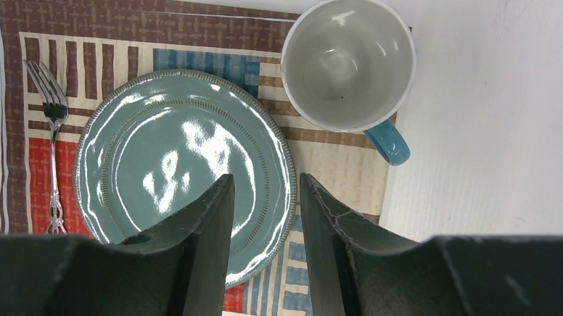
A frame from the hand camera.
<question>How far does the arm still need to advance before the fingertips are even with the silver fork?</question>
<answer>6.4 inches</answer>
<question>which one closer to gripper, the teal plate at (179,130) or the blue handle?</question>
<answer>the blue handle</answer>
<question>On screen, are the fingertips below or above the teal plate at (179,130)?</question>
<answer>below</answer>
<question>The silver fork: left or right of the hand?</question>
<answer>left</answer>
